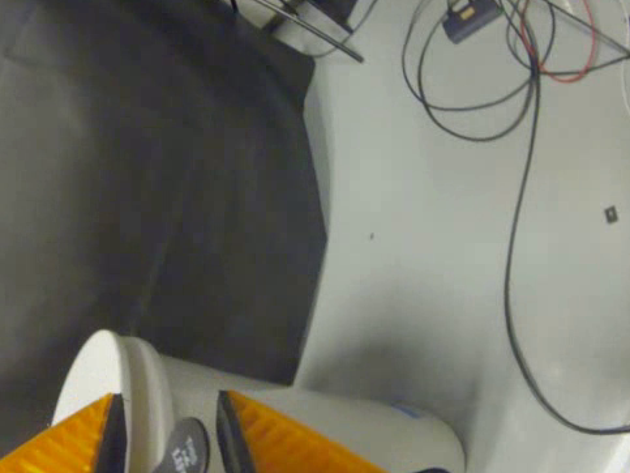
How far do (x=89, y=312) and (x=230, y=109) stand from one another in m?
0.459

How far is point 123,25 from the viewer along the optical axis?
1.919ft

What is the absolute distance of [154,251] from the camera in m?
0.594

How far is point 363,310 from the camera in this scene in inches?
21.76

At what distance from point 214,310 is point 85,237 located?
235 mm

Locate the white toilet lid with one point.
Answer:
(125,384)

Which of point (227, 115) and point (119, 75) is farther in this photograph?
point (227, 115)

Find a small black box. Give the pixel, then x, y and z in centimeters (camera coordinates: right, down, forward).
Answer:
(474,15), at (25.4, -32.9, 47.5)

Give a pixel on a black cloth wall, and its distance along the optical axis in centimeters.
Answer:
(7,161), 46.7 centimeters

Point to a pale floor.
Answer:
(436, 254)

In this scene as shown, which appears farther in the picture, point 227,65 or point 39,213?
point 227,65

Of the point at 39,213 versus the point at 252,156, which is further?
the point at 252,156

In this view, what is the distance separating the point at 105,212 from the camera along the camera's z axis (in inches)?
21.72

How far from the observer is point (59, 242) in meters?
0.511

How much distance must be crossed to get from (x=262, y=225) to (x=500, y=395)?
0.480 meters

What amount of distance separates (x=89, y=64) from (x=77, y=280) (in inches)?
15.45

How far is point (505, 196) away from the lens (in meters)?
0.405

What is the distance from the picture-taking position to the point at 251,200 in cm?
68.0

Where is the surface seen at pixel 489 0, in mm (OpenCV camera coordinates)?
(279, -345, 451)

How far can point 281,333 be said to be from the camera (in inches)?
26.49

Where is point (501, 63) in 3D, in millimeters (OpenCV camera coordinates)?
(253, -227, 441)
